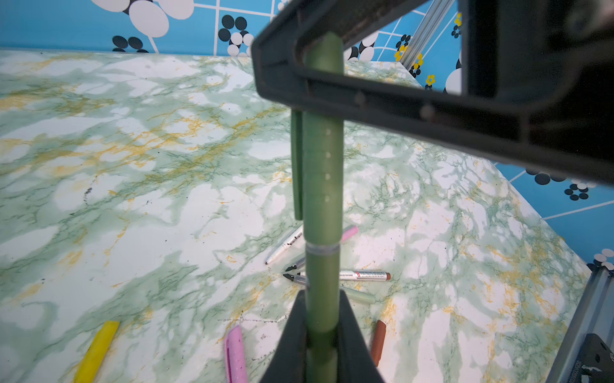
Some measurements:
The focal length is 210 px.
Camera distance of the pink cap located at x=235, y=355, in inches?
8.0 in
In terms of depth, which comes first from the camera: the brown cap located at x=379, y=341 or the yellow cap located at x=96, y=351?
the yellow cap
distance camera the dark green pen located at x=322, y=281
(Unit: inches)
2.5 in
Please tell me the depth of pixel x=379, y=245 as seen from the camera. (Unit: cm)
32.7 cm
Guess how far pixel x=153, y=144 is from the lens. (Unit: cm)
29.9 cm
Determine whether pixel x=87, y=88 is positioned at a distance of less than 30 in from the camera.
yes
